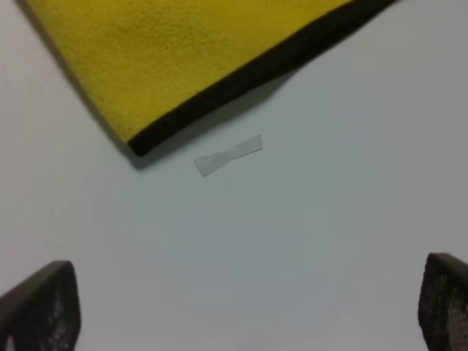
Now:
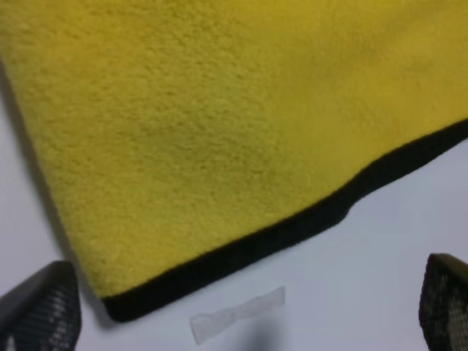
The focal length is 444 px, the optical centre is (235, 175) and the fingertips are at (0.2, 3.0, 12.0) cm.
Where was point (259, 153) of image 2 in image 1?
[199, 30]
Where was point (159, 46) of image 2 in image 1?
out of view
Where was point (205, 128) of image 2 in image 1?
[158, 20]
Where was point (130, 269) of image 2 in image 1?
[137, 118]
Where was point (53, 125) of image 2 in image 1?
[68, 37]
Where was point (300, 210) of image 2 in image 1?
[241, 66]
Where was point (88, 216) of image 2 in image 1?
[103, 90]
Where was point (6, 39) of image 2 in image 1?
out of view
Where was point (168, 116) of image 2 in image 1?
[132, 17]
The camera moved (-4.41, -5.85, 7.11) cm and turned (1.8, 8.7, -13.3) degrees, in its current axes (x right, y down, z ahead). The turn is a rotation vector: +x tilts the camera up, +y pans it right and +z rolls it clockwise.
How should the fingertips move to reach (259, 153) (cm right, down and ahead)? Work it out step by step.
Match in image 1: (199, 30)
Lens distortion: small
Corrected for the turn = (199, 30) rotated by (-1.8, -8.7, 13.3) degrees = (165, 30)
Shift in y = 30 − 153 = -123 px
Pixels from centre = 30 − 175 = -145 px
Depth = (focal length × move down − pixels from centre × move ahead) ÷ shift = (444 × (-5.85) − (-145) × 7.11) ÷ (-123) = (-2597.4 − (-1030.95)) ÷ (-123) = -1566.45 ÷ (-123) = 12.7 cm
Right of the camera = (x − centre x) × depth ÷ focal length = (259 − 235) × 12.7 ÷ 444 = 0.7 cm
Down from the camera = (y − centre y) × depth ÷ focal length = (153 − 175) × 12.7 ÷ 444 = -0.6 cm
Offset = (right, down, depth) − fingertips = (0.7, -0.6, 12.7) − (0.2, 3.0, 12.0) = (0.5, -3.6, 0.7) cm
Is that point where the fingertips would close? no
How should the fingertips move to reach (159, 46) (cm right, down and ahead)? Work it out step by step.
Match in image 1: out of view, so can't triangulate
Depth ≈ 11.8 cm
Right of the camera = (x − centre x) × depth ÷ focal length = (159 − 235) × 11.8 ÷ 444 = -2.0 cm
Down from the camera = (y − centre y) × depth ÷ focal length = (46 − 175) × 11.8 ÷ 444 = -3.4 cm
Offset = (right, down, depth) − fingertips = (-2.0, -3.4, 11.8) − (0.2, 3.0, 12.0) = (-2.2, -6.4, -0.2) cm
Is that point where the fingertips would close? no
